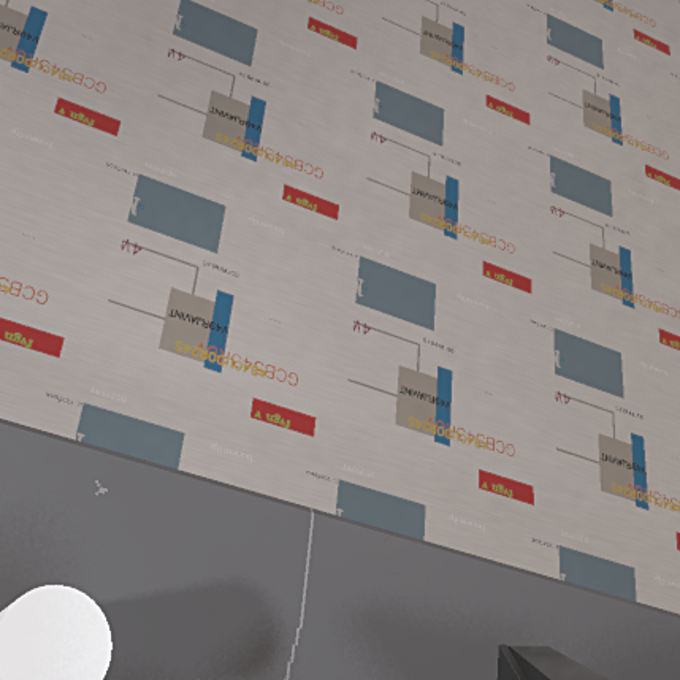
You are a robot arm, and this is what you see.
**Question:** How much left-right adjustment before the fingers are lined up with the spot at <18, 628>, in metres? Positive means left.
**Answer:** +0.039

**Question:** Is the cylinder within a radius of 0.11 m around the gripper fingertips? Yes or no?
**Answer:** yes

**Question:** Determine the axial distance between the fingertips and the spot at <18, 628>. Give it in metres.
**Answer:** 0.051

